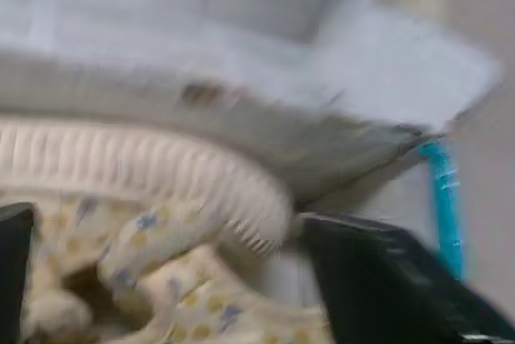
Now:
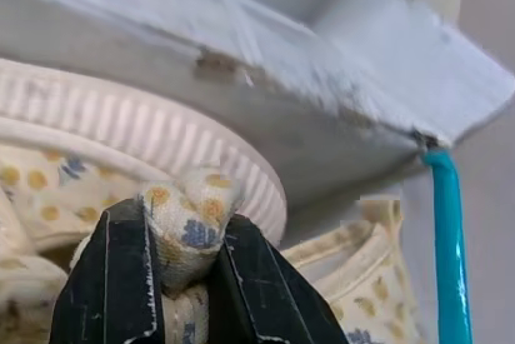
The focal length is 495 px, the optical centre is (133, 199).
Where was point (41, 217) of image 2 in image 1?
[64, 252]
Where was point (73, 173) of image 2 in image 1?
[87, 211]
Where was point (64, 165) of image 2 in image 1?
[79, 206]
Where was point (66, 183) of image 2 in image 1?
[82, 220]
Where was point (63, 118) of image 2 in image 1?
[73, 165]
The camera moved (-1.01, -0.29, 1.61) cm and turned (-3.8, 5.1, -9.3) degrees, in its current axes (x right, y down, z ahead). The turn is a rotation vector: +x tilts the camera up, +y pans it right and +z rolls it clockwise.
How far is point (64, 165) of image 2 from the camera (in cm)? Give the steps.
In image 1: (79, 206)
Lens distortion: small
With the camera's turn undone = (79, 206) rotated by (3.8, -5.1, 9.3) degrees = (36, 161)
Shift in x = 36 - 64 = -28 px
Pixels from centre = 36 - 133 = -97 px
Depth = (focal length · move right - pixels from centre · move ahead) / shift = (495 · (-1.01) - (-97) · 1.61) / (-28) = (-499.95 - (-156.17)) / (-28) = -343.78 / (-28) = 12.3 cm
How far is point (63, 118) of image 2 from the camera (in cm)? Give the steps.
In image 1: (73, 165)
Lens distortion: small
With the camera's turn undone = (73, 165) rotated by (3.8, -5.1, 9.3) degrees = (36, 118)
Shift in x = 36 - 63 = -27 px
Pixels from centre = 36 - 133 = -97 px
Depth = (focal length · move right - pixels from centre · move ahead) / shift = (495 · (-1.01) - (-97) · 1.61) / (-27) = (-499.95 - (-156.17)) / (-27) = -343.78 / (-27) = 12.7 cm
